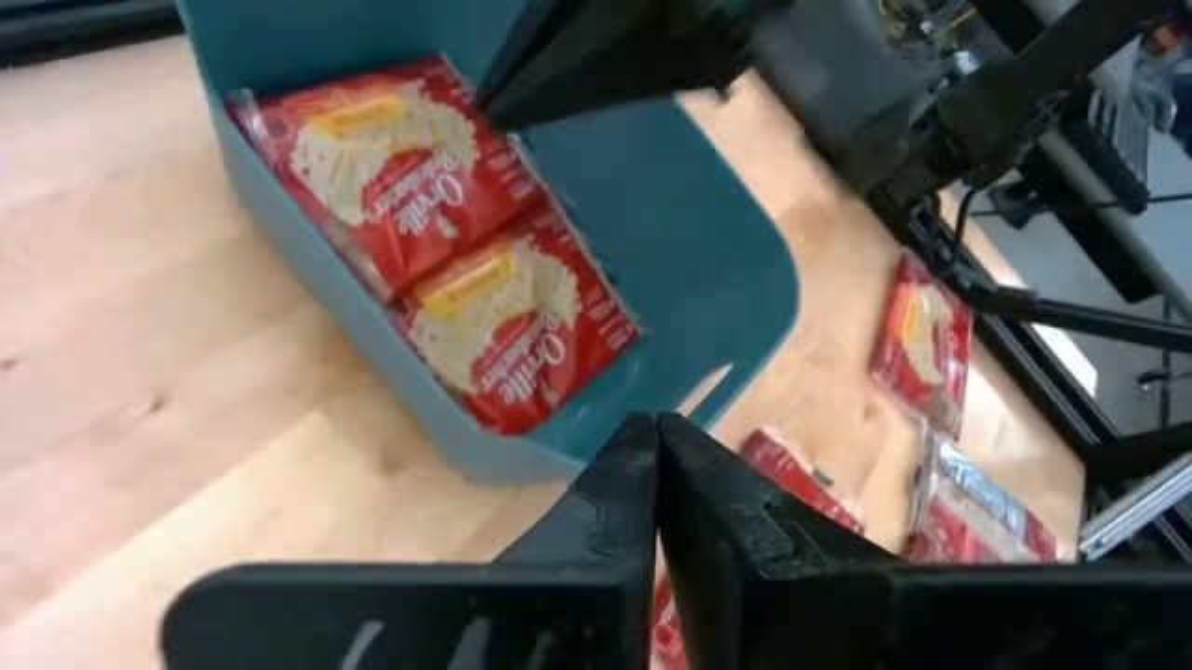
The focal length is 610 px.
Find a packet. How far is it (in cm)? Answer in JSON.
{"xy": [975, 527], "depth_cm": 47.0}
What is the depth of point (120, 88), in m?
0.291
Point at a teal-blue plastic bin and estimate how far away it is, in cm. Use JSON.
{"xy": [684, 241], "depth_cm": 34.4}
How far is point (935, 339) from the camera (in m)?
0.548
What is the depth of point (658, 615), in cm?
31.7
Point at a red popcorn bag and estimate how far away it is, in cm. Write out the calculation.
Pixel: (514, 322)
Endpoints: (469, 253), (566, 398)
Size in pixels = sqrt((566 - 469)**2 + (398 - 253)**2) = 174 px
Real size ~ 9.4 cm
Distance from the camera = focal length * real size / size in pixels = 610 * 9.4 / 174 = 33.0 cm
